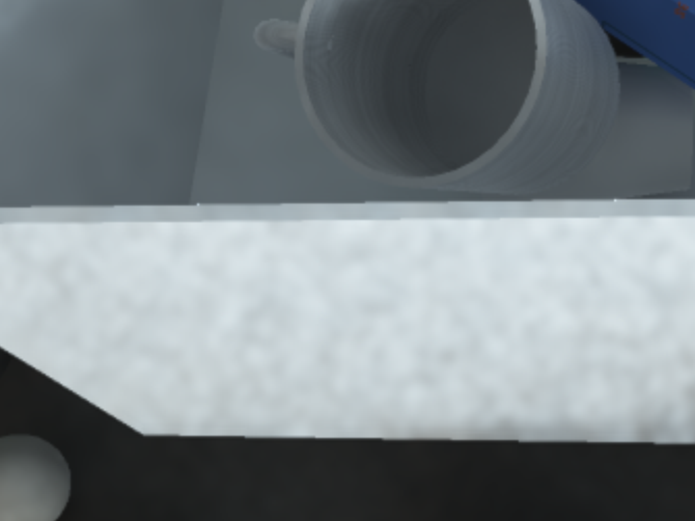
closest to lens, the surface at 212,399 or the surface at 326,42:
The surface at 326,42.
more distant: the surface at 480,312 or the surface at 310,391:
The surface at 310,391.
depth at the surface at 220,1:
575mm.
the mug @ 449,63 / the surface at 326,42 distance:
90mm.
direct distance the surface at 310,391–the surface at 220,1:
252mm.
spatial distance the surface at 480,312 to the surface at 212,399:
151mm.
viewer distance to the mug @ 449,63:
436mm.
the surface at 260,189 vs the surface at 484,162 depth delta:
207mm.
